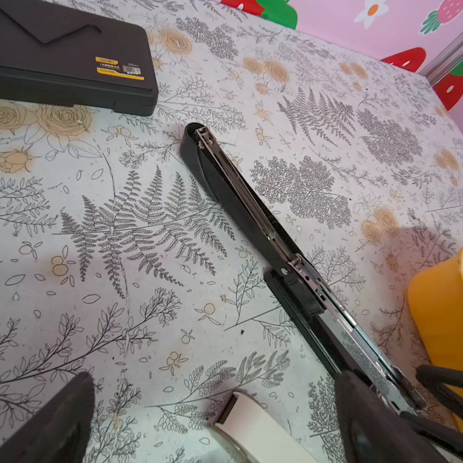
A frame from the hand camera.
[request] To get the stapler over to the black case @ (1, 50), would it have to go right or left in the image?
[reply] Left.
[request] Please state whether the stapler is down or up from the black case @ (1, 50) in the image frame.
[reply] Down.
